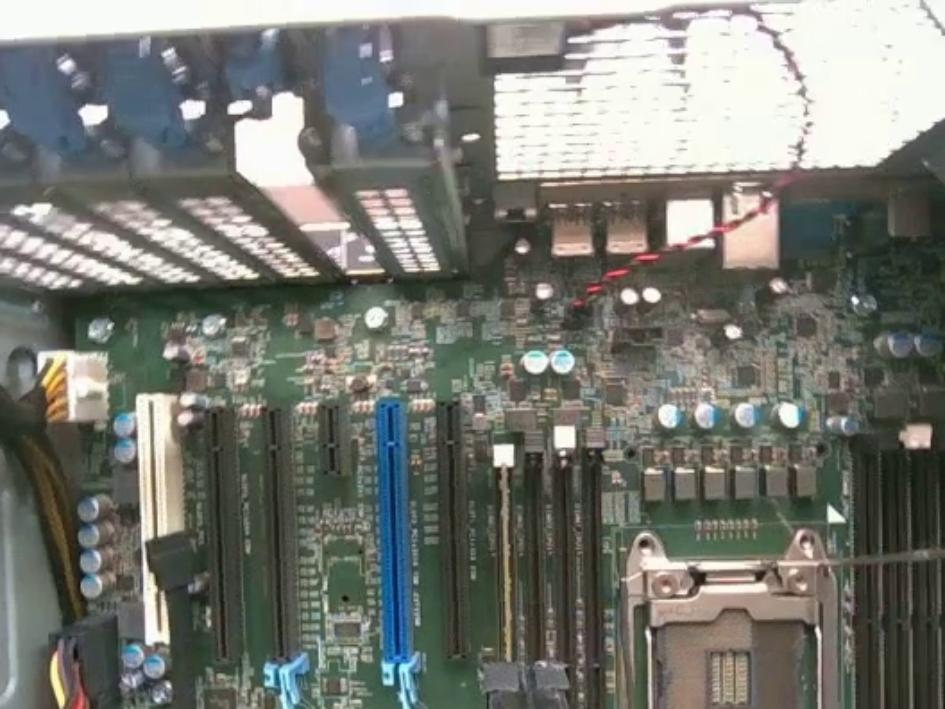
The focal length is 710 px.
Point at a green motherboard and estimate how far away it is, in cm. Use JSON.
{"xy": [437, 475], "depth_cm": 24.3}
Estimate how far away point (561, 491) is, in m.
0.247
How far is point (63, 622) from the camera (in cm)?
25.3
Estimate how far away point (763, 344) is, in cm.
24.6
